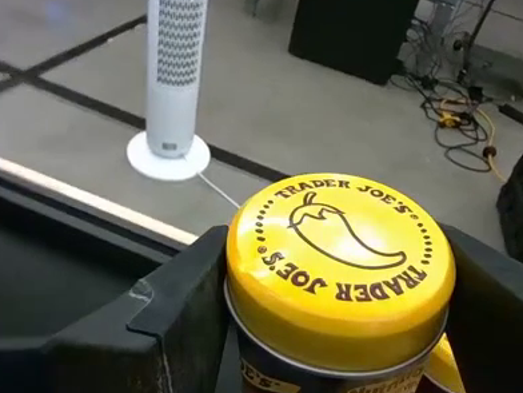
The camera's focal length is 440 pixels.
Query: Give me the width of the yellow lid at (342, 266), please. In inches, please. Just the number.
Result: 1.7
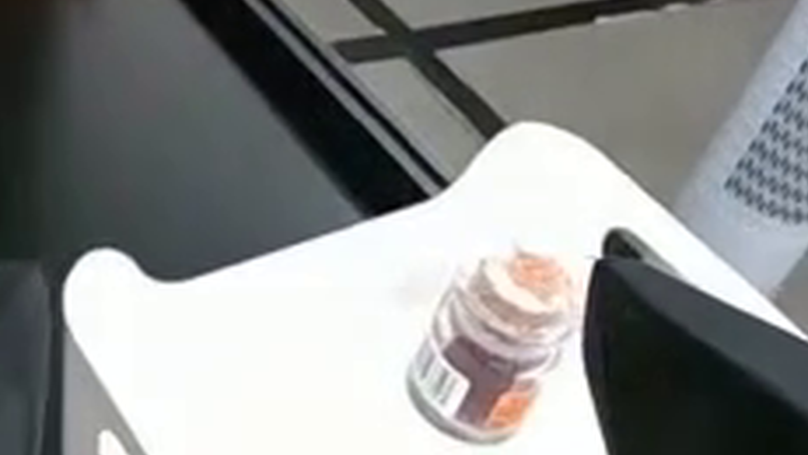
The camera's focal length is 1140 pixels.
Query: Give me the width of the pink-lidded jar, please. In inches, please. Just the number.
Result: 1.5
